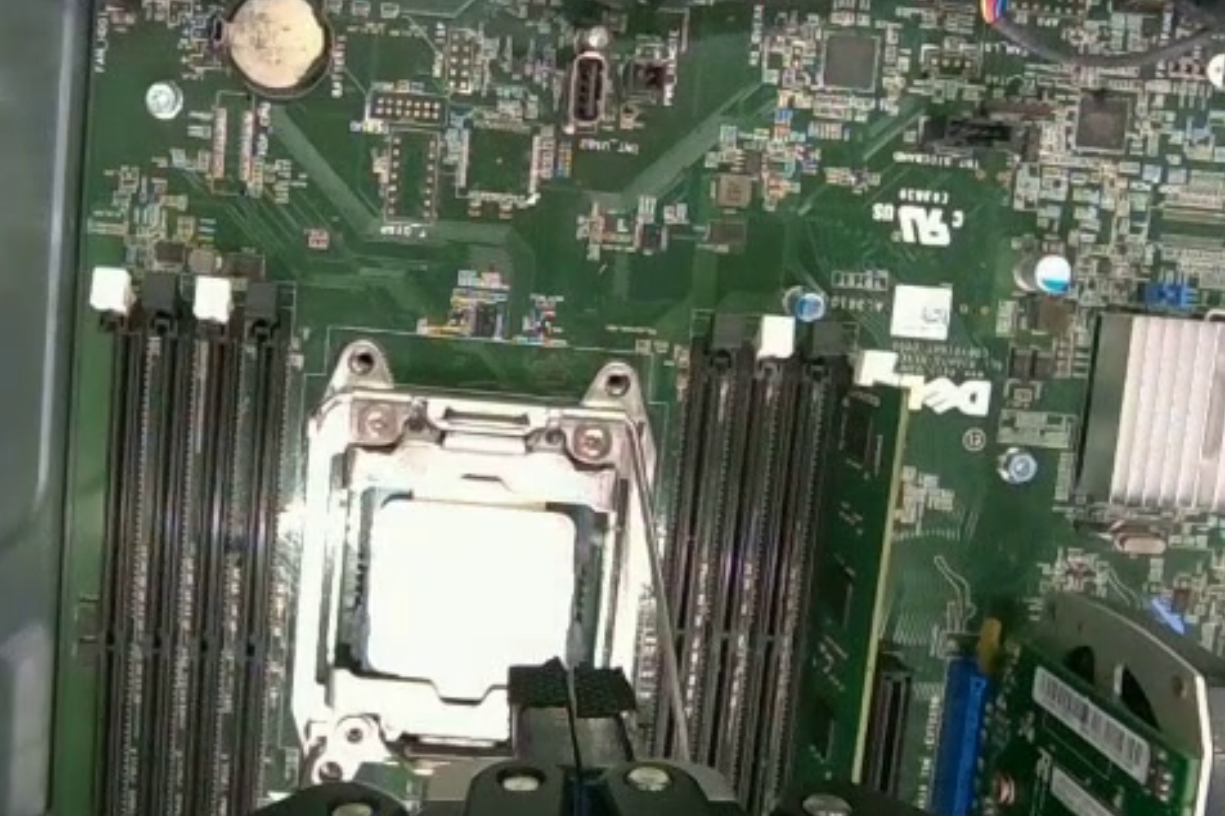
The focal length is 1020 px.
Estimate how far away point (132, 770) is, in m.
0.230
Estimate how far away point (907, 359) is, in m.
0.229
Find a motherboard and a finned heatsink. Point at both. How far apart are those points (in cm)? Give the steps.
Motherboard: pixel (567, 305), depth: about 22.6 cm
Finned heatsink: pixel (1200, 402), depth: about 22.1 cm
Offset in the image plane: about 14.1 cm
Depth offset = 22.6 - 22.1 = 0.5 cm
Distance = sqrt(offset in the image plane^2 + depth offset^2) = sqrt(14.1^2 + 0.5^2) = 14.1 cm
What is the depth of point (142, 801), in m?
0.230
